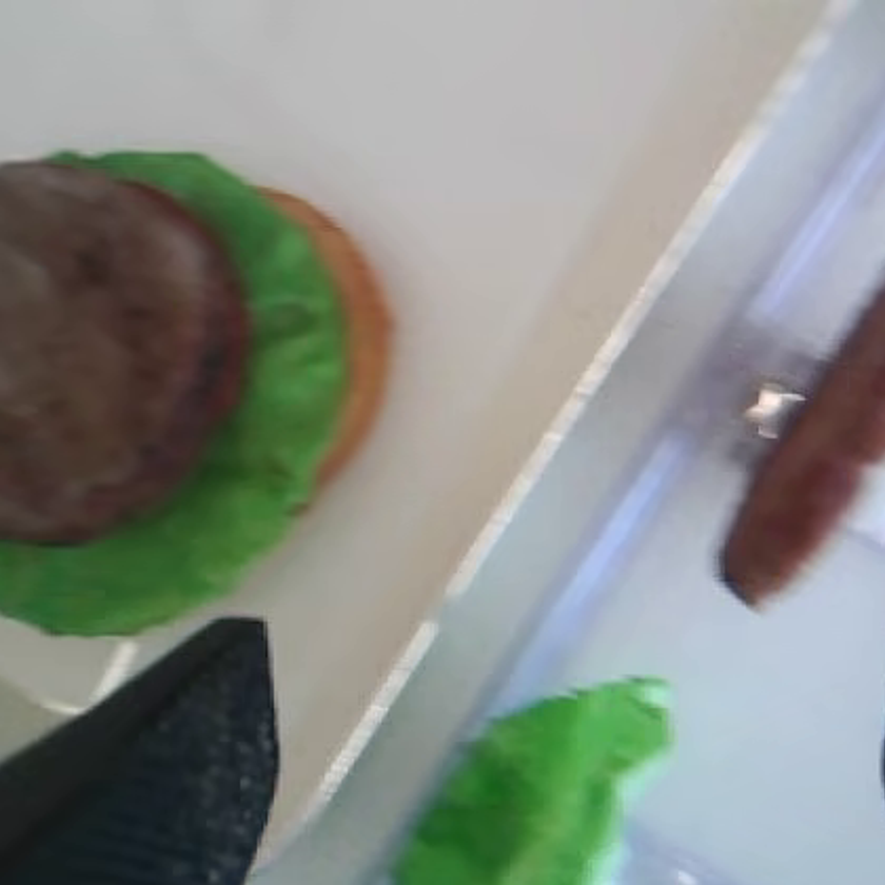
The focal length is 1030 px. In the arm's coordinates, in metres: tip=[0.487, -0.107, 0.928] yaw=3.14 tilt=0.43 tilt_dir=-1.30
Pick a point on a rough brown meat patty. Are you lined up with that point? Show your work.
Rough brown meat patty: pixel (79, 327)
Going straight down, the gripper lands at: (643, 588)
Offset right in the picture: about -0.126 m
Offset up in the picture: about 0.061 m
Picture right, in the arm's axes = (cos(yaw), sin(yaw)) = (cos(3.14), sin(3.14)) = (-1.000, 0.002)
Picture up, in the arm's axes = (-sin(yaw), cos(yaw)) = (-0.002, -1.000)
Move = offset right * picture right + offset up * picture up = -0.126 * (-1.000, 0.002) + 0.061 * (-0.002, -1.000) = (0.126, -0.061) m
New position = tip + move = (0.487, -0.107) + (0.126, -0.061) = (0.613, -0.168) m
Distance to move = sqrt(0.126^2 + (-0.061)^2) = 0.140 m
Lined up (within 0.02 m)? 0.140 >= 0.02, so no
